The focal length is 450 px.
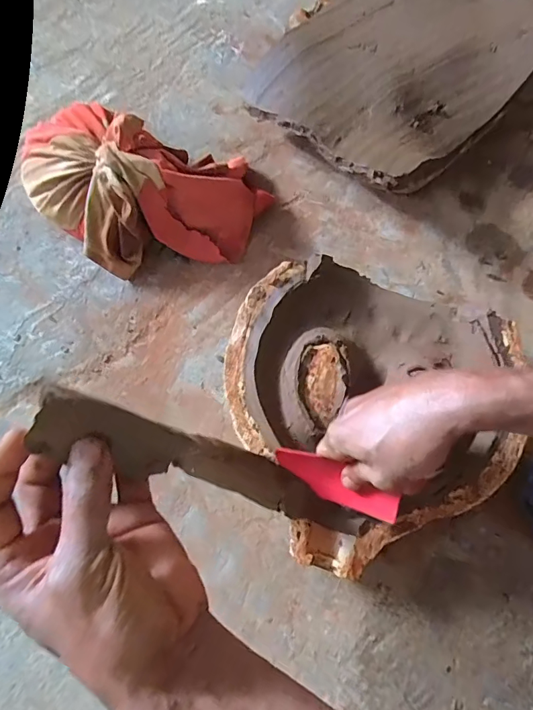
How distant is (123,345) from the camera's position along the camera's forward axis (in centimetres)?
51.1

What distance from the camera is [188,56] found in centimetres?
61.0

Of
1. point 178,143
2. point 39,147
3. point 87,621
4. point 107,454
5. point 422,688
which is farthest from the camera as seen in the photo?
point 178,143

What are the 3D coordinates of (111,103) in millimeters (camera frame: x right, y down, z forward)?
(-204, -331, 594)

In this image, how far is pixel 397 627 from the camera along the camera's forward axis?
42.4 centimetres

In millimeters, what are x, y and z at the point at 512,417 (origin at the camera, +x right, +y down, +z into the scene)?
(157, 40, 288)

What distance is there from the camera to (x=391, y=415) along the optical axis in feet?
1.059

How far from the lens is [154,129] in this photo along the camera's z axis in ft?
1.899

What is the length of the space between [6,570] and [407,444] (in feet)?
0.805

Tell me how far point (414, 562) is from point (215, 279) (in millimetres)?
366

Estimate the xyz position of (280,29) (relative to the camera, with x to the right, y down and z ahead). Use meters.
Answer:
(0.019, -0.449, 0.625)

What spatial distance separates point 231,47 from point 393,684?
76.1 cm

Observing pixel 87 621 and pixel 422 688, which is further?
pixel 422 688

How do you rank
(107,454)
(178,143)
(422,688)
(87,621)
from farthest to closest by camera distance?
1. (178,143)
2. (422,688)
3. (107,454)
4. (87,621)

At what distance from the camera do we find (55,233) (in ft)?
1.767

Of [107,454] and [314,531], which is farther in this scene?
[314,531]

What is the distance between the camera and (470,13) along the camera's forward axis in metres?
0.529

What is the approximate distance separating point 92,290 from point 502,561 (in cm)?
51.9

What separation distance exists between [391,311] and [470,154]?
9.99 inches

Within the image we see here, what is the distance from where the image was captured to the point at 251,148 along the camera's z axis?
0.572 metres

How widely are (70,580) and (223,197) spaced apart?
41.5cm

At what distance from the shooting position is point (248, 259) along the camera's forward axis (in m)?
0.536

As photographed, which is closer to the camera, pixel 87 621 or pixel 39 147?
pixel 87 621
